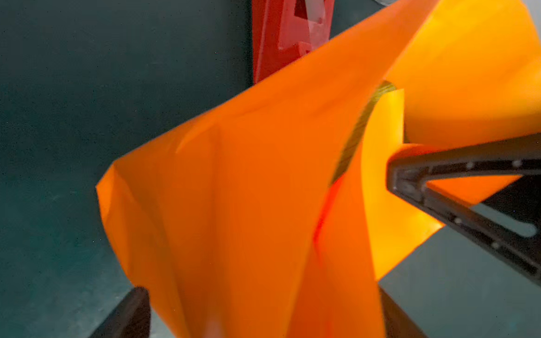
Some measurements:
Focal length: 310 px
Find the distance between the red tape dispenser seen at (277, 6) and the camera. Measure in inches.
9.8 inches
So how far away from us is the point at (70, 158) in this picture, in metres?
0.204 metres
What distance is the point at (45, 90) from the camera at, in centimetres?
19.9 centimetres
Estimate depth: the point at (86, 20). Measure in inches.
8.4 inches
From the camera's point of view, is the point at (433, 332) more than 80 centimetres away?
no
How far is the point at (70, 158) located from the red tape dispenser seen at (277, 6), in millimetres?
191 millimetres
